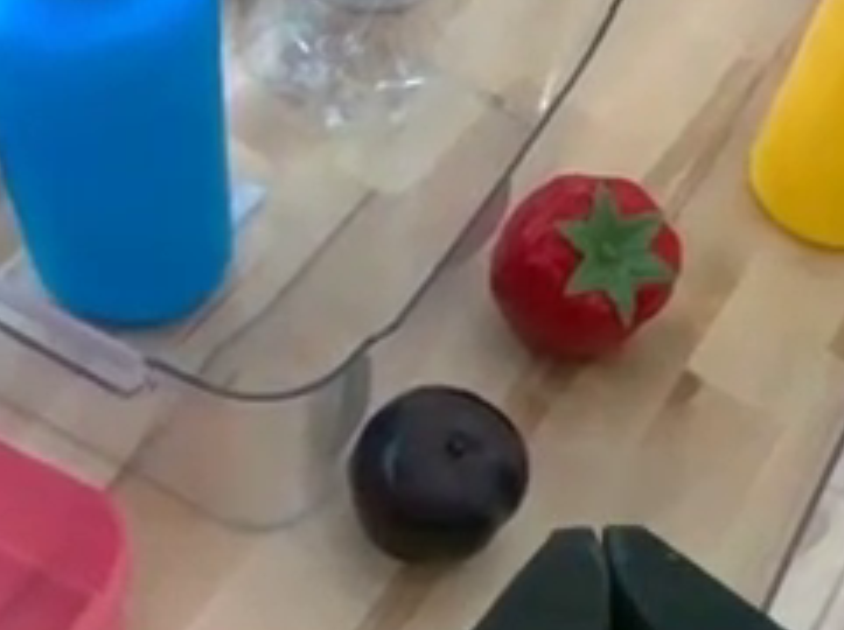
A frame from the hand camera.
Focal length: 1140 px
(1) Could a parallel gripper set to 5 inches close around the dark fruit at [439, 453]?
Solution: Yes
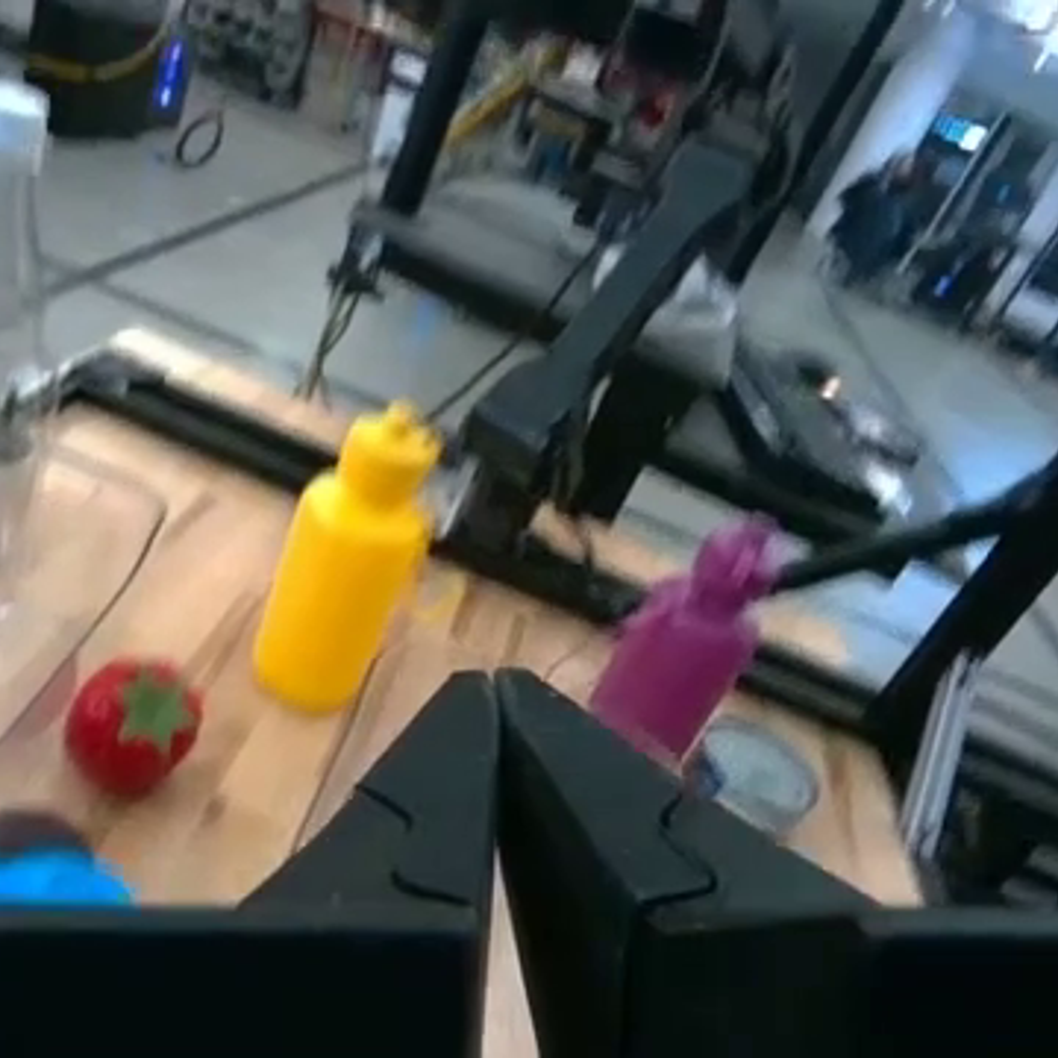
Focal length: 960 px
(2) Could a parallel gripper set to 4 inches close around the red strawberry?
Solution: Yes
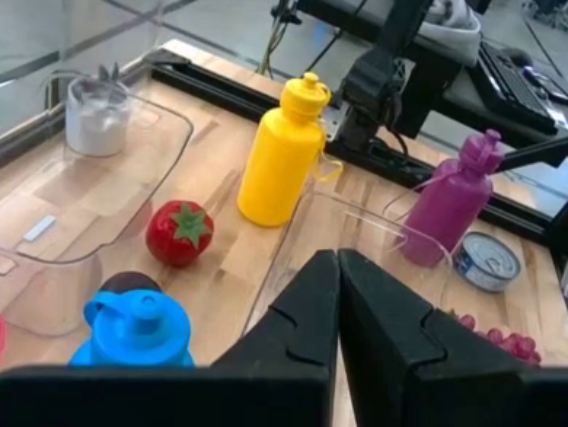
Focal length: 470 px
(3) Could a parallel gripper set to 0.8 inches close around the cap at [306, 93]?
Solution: No
